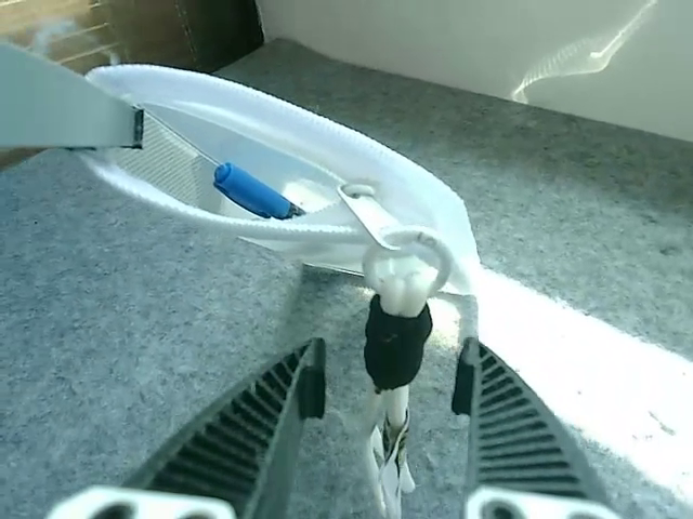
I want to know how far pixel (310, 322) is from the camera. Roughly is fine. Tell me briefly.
Maybe 12 inches.
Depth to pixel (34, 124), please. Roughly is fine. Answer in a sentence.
The depth is 4 inches.
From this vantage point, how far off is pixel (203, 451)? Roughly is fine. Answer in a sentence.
It's roughly 3 inches from the lens.
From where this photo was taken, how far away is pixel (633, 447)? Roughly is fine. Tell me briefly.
Close to 9 inches.
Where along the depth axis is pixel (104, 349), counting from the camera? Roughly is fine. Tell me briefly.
Close to 13 inches.
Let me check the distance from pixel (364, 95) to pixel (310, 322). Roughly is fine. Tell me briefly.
Around 13 inches, point to point.
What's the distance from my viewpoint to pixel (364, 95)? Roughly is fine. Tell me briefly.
About 22 inches.
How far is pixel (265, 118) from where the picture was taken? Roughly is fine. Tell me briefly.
Somewhere near 6 inches.
